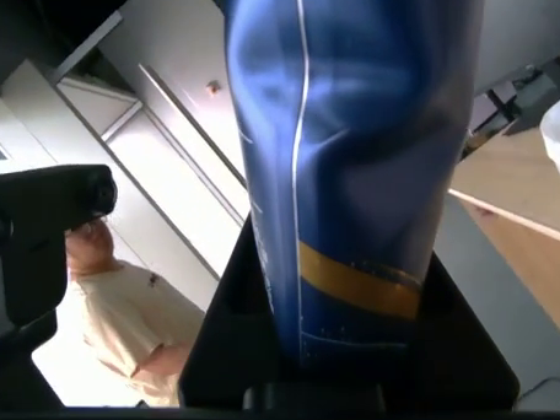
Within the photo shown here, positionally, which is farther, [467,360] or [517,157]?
[517,157]

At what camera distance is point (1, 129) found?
2186 mm

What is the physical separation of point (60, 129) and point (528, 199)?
2.243 meters

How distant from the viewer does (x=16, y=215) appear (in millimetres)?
157

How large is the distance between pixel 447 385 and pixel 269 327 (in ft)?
0.104

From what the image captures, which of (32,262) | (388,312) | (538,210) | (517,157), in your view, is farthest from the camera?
(517,157)

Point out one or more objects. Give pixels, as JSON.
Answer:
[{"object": "tube", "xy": [348, 159]}]

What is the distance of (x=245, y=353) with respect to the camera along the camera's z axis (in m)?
0.071

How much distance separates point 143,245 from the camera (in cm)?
224.9

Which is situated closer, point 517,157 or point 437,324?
point 437,324

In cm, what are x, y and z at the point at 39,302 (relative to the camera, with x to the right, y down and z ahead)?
(-10.8, 4.2, 18.6)

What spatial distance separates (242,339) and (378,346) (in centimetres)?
2.4

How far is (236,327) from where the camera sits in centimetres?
7.5

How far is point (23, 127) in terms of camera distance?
218.5 cm

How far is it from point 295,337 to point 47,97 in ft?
8.253

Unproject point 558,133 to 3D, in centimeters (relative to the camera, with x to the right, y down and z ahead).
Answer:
(31.6, -8.7, 44.7)

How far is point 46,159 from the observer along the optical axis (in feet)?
7.164

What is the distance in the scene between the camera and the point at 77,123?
85.48 inches
